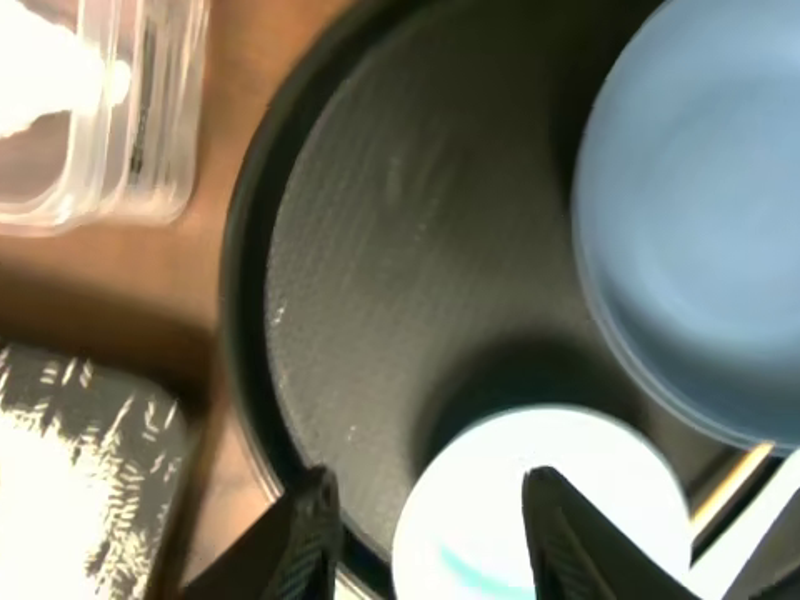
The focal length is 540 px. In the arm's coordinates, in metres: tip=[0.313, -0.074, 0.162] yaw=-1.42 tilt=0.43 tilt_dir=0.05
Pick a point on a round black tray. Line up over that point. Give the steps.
Round black tray: pixel (404, 310)
Spot straight below the gripper: (413, 360)
Error right in the image: about -0.004 m
Error up in the image: about 0.024 m
Image right, in the arm's axes = (cos(yaw), sin(yaw)) = (cos(-1.42), sin(-1.42)) = (0.150, -0.989)
Image up, in the arm's axes = (-sin(yaw), cos(yaw)) = (0.989, 0.150)
Move = error right * image right + error up * image up = -0.004 * (0.150, -0.989) + 0.024 * (0.989, 0.150) = (0.023, 0.008) m
New position = tip + move = (0.313, -0.074) + (0.023, 0.008) = (0.336, -0.066) m
Length of the move = sqrt(0.023^2 + 0.008^2) = 0.024 m
Lined up already (within 0.02 m)? 0.024 >= 0.02, so no
